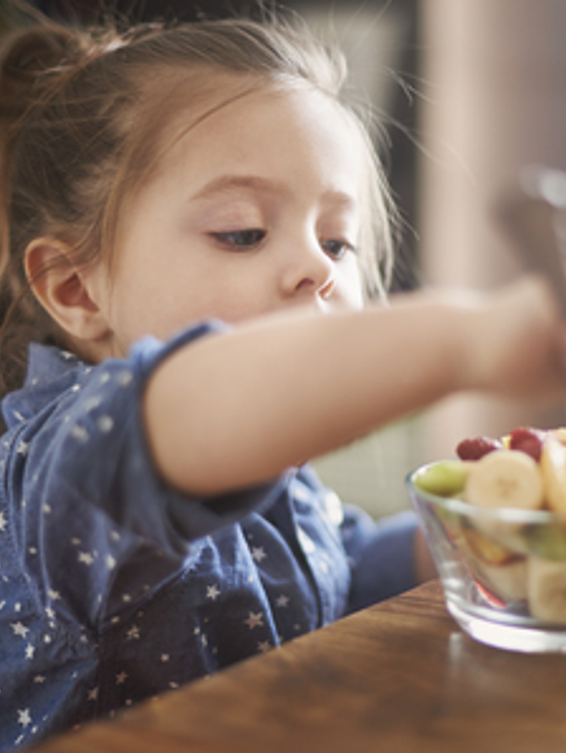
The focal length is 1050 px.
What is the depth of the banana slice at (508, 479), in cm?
48.6
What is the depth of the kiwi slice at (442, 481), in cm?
53.1
